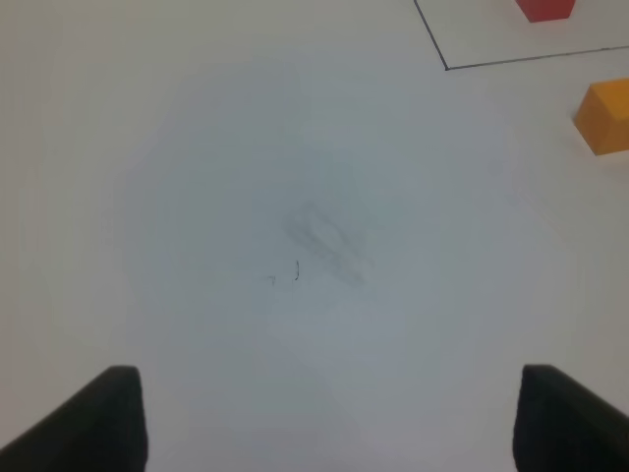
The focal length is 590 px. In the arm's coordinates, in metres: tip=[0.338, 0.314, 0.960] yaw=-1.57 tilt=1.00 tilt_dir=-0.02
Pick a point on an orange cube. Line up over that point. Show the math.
Orange cube: at (601, 120)
Where the gripper would land: below the picture
Offset right in the picture ≈ 0.217 m
Offset up in the picture ≈ 0.280 m
Picture right, in the arm's axes = (cos(yaw), sin(yaw)) = (cos(-1.57), sin(-1.57)) = (0.001, -1.000)
Picture up, in the arm's axes = (-sin(yaw), cos(yaw)) = (1.000, 0.001)
Move = offset right × picture right + offset up × picture up = 0.217 × (0.001, -1.000) + 0.280 × (1.000, 0.001) = (0.280, -0.217) m
Target = tip + move = (0.338, 0.314) + (0.280, -0.217) = (0.618, 0.097) m
Distance to move = √(0.280² + (-0.217)²) = 0.354 m
Already lined up (within 0.02 m)? 0.354 ≥ 0.02, so no
